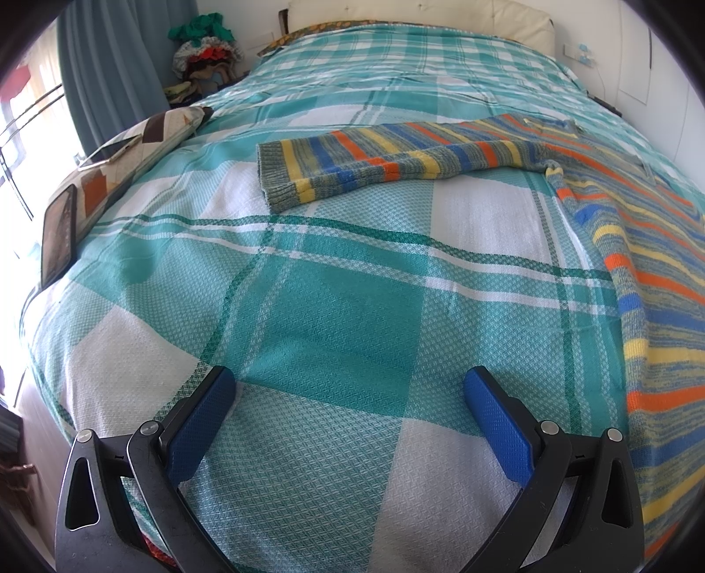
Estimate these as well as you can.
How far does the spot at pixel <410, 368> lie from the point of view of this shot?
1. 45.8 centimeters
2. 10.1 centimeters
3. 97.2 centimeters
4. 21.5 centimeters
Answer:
2.
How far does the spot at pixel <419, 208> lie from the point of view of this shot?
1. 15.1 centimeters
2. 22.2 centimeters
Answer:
1.
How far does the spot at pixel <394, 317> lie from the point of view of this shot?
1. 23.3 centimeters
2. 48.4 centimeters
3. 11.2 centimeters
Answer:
3.
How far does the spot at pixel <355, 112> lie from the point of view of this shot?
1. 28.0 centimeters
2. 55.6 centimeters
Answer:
1.
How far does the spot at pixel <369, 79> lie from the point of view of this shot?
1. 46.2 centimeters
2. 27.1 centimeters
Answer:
1.
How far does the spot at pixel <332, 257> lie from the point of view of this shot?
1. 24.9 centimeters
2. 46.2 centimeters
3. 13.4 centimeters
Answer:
3.
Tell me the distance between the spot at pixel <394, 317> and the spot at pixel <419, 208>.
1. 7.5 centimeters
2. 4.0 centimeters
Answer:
1.
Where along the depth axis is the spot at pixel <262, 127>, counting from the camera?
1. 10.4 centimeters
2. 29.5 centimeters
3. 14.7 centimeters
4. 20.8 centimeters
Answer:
2.
